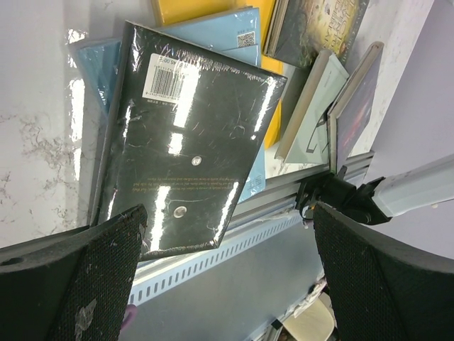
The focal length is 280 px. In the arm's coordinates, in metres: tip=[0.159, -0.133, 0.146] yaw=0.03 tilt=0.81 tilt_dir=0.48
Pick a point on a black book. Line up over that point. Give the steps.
Black book: at (192, 142)
Where the gripper would land: (135, 144)
Offset right in the picture ≈ 0.048 m
Offset up in the picture ≈ -0.011 m
Picture right, in the arm's axes = (cos(yaw), sin(yaw)) = (cos(0.03), sin(0.03)) = (1.000, 0.030)
Picture up, in the arm's axes = (-sin(yaw), cos(yaw)) = (-0.030, 1.000)
Move = offset right · picture right + offset up · picture up = 0.048 · (1.000, 0.030) + (-0.011) · (-0.030, 1.000) = (0.048, -0.010) m
New position = tip + move = (0.159, -0.133) + (0.048, -0.010) = (0.207, -0.143) m
Length of the move = √(0.048² + (-0.010)²) = 0.049 m
Lined up before the move (within 0.02 m)? 0.049 ≥ 0.02, so no
